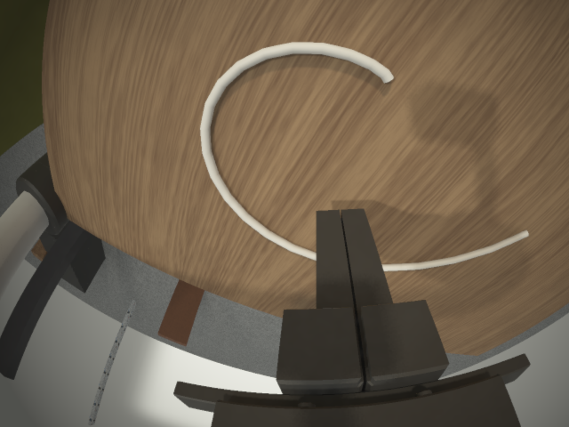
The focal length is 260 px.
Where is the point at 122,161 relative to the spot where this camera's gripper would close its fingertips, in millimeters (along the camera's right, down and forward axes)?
(-163, -47, 18)

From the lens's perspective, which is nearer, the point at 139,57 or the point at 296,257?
the point at 139,57

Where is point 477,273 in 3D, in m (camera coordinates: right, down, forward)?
(0.190, 0.061, 0.200)

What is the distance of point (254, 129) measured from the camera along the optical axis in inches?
5.68

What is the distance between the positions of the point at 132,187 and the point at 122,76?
0.303 ft

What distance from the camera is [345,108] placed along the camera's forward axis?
127 mm

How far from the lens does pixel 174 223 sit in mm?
210

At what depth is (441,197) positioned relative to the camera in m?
0.152

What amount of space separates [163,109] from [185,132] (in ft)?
0.070

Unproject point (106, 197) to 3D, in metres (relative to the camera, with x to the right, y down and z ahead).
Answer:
(-0.169, -0.015, 0.204)

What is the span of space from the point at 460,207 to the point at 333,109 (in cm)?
11.6

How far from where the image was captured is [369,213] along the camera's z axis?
6.75 inches

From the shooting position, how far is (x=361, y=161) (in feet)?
0.482

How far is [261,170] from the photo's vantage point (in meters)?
0.162

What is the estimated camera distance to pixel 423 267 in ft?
0.634

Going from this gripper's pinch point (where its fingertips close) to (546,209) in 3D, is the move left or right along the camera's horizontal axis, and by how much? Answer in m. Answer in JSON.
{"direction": "right", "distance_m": 0.186}

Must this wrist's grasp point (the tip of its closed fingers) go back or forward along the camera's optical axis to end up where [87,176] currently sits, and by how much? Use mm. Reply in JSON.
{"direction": "forward", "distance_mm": 35}

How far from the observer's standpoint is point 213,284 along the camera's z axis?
0.872ft

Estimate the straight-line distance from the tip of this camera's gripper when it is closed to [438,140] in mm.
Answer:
80

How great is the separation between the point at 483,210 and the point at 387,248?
0.083 meters

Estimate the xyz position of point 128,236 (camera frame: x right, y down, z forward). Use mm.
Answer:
(-164, 23, 237)

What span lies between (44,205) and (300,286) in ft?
0.988

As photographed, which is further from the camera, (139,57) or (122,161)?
(122,161)

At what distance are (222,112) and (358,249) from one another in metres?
0.106
